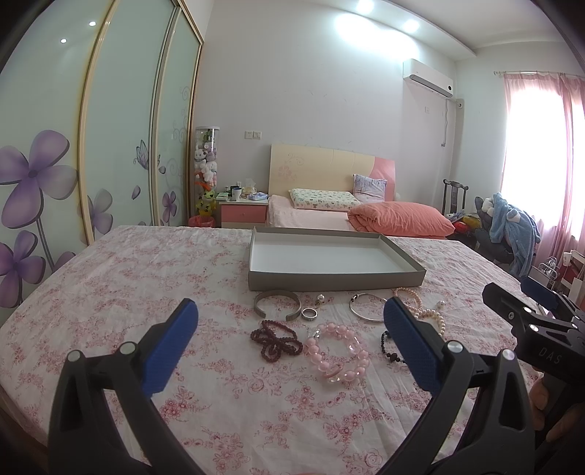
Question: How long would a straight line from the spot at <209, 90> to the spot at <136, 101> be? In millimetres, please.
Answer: Approximately 1226 mm.

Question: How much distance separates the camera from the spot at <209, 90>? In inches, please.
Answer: Approximately 76.1 in.

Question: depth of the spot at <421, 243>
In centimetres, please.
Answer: Approximately 62.7 cm.

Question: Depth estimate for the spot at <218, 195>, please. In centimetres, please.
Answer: Approximately 212.2 cm.

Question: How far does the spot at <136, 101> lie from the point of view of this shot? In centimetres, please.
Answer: Approximately 96.0 cm.

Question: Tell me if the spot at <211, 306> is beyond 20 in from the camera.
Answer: Nope.

